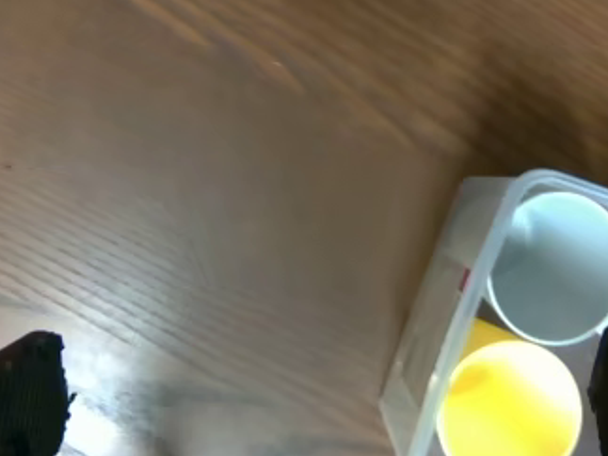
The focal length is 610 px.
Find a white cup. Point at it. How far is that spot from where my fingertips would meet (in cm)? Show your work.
Where the fingertips would meet: pixel (312, 360), depth ≈ 9.5 cm
White cup: pixel (558, 277), depth ≈ 35.7 cm
Ahead = object depth - fingertip depth = 35.7 - 9.5 = 26.2 cm
Right of the fingertips ≈ 14.1 cm
Down from the fingertips ≈ 4.5 cm
Total distance = √(ahead² + right² + down²) = √(26.2² + 14.1² + 4.5²) = 30.1 cm
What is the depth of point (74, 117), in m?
0.358
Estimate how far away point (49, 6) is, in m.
0.354
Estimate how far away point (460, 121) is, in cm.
39.2
